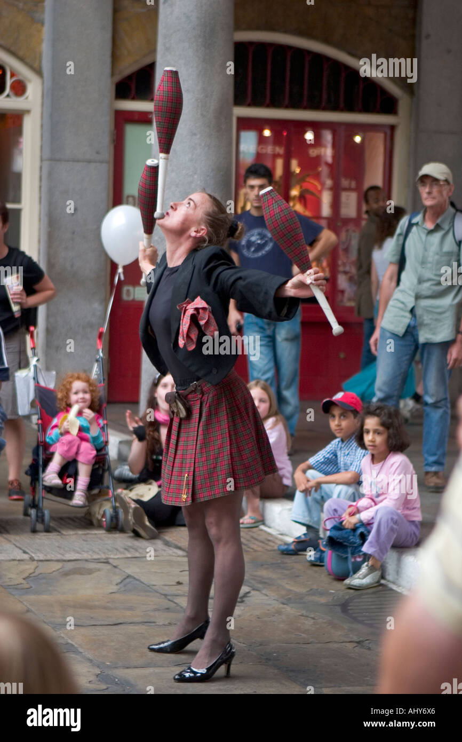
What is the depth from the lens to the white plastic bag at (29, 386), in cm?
1303.9
